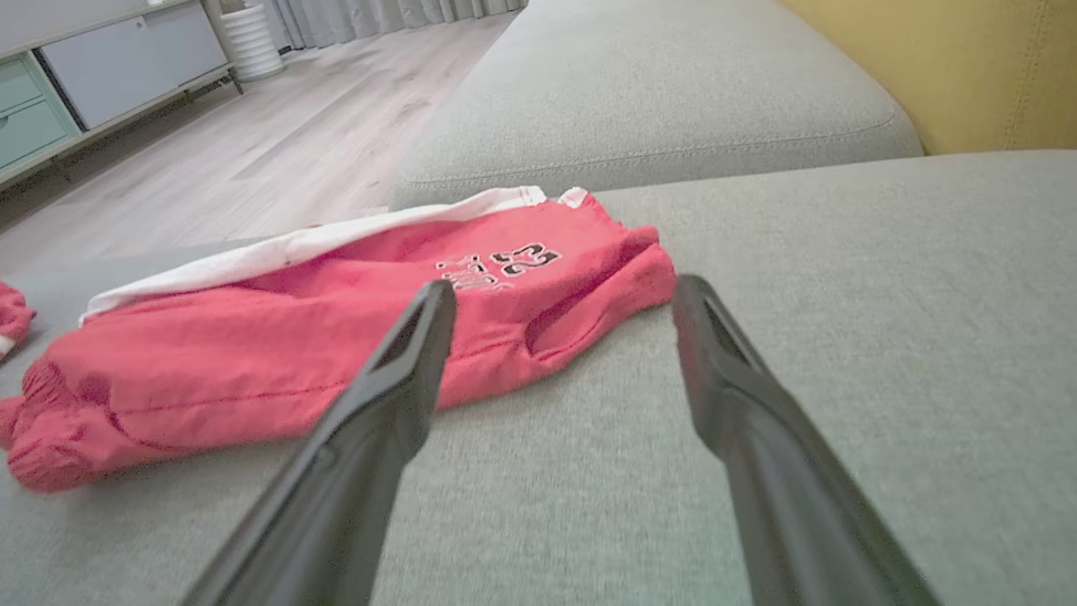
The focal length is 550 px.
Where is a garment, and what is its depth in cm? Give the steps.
Position in the image: (209, 358)
Edges: (22, 393), (667, 256)
Span in pixels = √((667 - 22)² + (393 - 256)²) = 659 px
True span ≈ 29.3 cm
Depth = focal length · true span / span in pixels = 550 · 29.3 / 659 = 24.5 cm
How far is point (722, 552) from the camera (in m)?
0.169
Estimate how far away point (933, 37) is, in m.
0.520
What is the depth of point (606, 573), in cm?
17.0
